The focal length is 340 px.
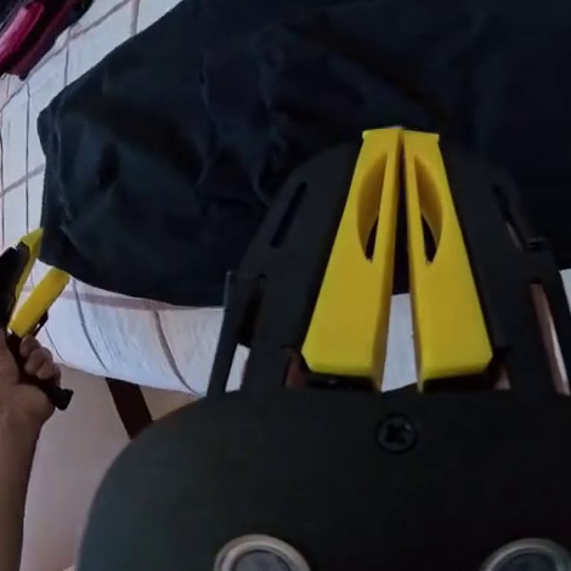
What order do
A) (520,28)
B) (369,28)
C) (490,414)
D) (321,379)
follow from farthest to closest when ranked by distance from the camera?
(369,28) → (520,28) → (321,379) → (490,414)

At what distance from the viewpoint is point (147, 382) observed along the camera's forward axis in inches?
17.74

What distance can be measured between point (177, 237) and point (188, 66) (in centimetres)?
15.3

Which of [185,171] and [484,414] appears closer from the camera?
[484,414]

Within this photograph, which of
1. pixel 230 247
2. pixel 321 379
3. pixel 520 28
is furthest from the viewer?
pixel 230 247

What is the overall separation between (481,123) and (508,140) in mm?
21

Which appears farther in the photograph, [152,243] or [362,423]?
[152,243]

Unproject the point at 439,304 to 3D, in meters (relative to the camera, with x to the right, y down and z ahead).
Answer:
(0.032, 0.005, 0.068)

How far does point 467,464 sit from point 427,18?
0.25 m

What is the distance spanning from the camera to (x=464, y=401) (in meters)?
0.05

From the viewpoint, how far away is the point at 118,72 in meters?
0.33

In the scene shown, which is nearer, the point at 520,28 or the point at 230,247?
the point at 520,28

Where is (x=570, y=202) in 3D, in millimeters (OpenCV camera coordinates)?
(174, -42, 155)

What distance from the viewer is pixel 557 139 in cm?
14.8

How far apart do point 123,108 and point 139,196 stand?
95 millimetres

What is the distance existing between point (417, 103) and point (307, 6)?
0.12 meters

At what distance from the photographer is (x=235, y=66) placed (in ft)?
0.78

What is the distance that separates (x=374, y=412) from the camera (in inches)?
2.17

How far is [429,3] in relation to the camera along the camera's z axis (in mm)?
161

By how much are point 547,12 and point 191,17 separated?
0.32 m

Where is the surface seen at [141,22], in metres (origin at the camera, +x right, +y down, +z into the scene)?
(-0.208, -0.293, 0.333)

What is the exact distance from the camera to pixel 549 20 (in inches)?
4.78

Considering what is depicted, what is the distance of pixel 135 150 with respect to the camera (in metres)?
0.30
